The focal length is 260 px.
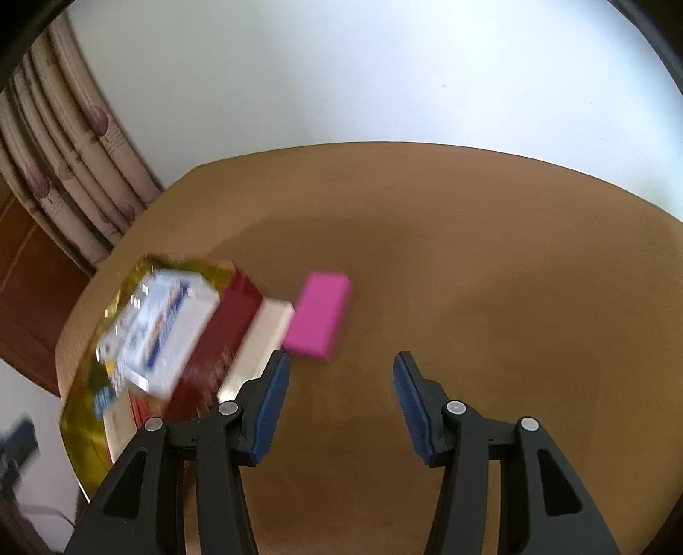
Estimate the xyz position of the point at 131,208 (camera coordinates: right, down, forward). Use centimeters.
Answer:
(-73.9, -28.9, 67.8)

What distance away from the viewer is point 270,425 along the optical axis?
7.6 cm

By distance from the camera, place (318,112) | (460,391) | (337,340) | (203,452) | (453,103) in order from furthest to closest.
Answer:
(318,112) > (453,103) > (337,340) > (460,391) > (203,452)

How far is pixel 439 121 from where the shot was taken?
0.986 feet

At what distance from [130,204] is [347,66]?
0.847 meters

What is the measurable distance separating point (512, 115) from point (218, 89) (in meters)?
0.484

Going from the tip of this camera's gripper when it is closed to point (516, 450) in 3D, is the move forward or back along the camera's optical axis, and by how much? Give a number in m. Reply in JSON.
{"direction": "back", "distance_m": 0.076}

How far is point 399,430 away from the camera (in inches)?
4.81

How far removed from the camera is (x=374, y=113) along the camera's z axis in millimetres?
329

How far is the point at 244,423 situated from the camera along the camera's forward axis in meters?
0.065

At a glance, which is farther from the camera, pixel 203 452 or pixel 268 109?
pixel 268 109

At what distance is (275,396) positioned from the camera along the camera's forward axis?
0.085 metres

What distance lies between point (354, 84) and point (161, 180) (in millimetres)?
714

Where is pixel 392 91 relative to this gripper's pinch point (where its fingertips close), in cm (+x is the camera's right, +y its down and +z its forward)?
(7.2, -31.8, 16.1)

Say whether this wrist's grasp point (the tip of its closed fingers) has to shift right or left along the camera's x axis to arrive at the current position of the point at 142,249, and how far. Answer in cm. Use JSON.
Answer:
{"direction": "left", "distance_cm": 31.7}

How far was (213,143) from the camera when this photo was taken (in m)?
0.470

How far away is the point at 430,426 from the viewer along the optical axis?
0.216 feet

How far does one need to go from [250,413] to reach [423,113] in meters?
0.397

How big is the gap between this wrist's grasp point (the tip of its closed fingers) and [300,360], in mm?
38

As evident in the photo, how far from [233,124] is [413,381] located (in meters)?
0.542

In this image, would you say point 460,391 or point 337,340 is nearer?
point 460,391

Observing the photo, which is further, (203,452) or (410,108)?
(410,108)

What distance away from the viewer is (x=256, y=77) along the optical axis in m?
0.314

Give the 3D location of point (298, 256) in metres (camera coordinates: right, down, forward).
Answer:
(-0.034, -0.027, 0.205)

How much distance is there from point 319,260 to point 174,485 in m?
0.171

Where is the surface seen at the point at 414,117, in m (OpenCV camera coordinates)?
(0.106, -0.249, 0.311)

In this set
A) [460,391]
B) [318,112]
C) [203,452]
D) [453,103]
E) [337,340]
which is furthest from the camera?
[318,112]
